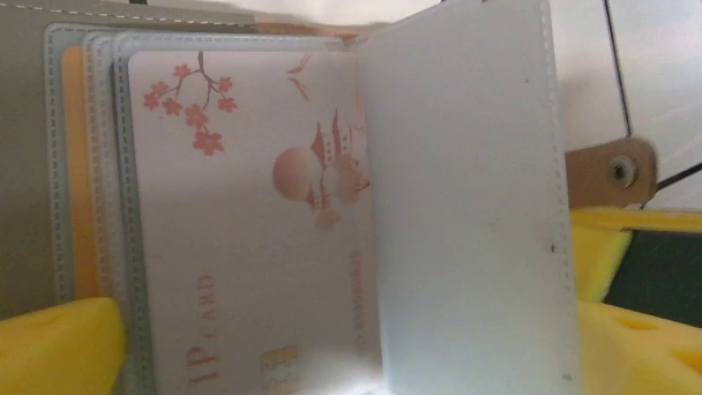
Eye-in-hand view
Q: Does hugging the left side of the frame give more or less clearance from the grey stitched cover near x=9, y=163 than hugging the right side?
[A] more
[B] less
A: [B]
Q: Which half of the picture (left or right) would you mask so that the pale credit card near x=240, y=258 disappears?
[A] left
[B] right
A: [A]
